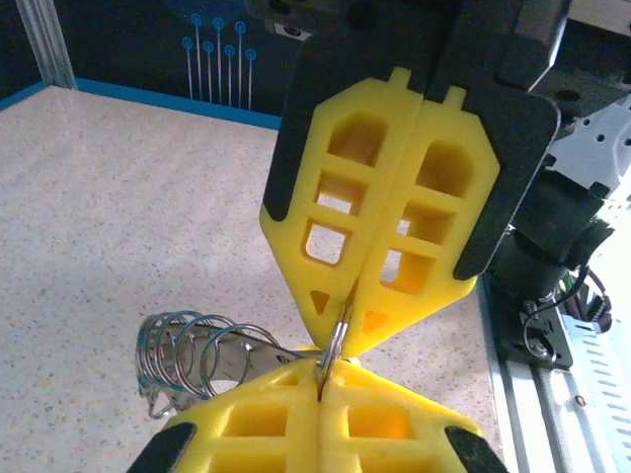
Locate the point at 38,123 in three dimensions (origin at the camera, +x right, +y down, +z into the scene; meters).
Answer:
(-0.410, -0.168, 0.577)

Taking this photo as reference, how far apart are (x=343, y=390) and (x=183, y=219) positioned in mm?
419

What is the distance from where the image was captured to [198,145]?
0.582 m

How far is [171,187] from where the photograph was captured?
1.641ft

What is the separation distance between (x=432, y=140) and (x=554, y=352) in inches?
14.57

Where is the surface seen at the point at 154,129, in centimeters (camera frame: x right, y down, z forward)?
(-24.8, -16.5, 60.4)

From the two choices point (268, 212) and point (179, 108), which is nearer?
point (268, 212)

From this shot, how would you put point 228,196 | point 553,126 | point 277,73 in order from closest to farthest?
point 553,126 < point 228,196 < point 277,73

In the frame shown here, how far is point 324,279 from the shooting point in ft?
0.291

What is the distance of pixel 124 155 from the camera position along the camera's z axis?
0.541m

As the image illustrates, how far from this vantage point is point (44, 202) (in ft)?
1.483

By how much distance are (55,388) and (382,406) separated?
0.324 meters

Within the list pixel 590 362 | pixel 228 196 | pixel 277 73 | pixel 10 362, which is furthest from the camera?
pixel 277 73

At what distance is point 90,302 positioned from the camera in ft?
1.182

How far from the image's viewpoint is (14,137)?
54.3 cm

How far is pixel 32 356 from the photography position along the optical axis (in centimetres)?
31.6

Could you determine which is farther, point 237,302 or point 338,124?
point 237,302

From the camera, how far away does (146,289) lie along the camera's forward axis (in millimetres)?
379

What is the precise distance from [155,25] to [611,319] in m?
0.758

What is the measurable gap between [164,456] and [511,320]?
1.317 feet

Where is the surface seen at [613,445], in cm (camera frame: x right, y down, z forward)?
(24.1, 16.9, 31.7)

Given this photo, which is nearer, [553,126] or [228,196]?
[553,126]

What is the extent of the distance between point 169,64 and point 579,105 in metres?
0.708
